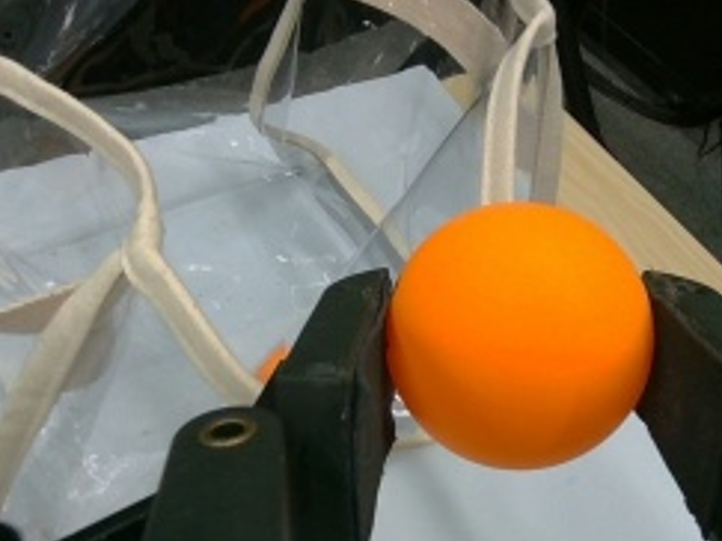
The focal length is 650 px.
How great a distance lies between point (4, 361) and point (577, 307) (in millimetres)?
332

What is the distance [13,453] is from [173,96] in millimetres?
238

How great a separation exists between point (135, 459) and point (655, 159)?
1.378 meters

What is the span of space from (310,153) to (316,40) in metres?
0.071

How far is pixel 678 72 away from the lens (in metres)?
1.446

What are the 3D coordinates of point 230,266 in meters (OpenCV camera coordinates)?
(-0.073, -0.002, 0.388)

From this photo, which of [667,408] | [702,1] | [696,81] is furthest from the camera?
[696,81]

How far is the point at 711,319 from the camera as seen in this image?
3.04 inches

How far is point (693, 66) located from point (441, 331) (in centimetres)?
160.4

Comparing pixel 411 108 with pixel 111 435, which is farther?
pixel 411 108

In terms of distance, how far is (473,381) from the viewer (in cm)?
8.1

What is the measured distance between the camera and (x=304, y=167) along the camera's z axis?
0.432 metres

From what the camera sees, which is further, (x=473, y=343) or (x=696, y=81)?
(x=696, y=81)

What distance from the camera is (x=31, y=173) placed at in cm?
42.0

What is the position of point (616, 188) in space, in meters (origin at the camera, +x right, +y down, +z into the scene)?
(0.195, -0.063, 0.470)

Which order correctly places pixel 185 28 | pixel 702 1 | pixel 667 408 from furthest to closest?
pixel 702 1 → pixel 185 28 → pixel 667 408

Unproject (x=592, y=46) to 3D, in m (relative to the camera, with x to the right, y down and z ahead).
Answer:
(0.598, -0.581, 1.604)

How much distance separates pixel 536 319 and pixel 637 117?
5.227 ft

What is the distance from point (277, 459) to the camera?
0.213 feet

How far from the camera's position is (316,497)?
0.242 ft

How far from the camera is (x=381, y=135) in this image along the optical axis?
0.462 meters

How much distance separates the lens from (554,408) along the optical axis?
79 millimetres

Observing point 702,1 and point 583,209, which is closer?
point 583,209
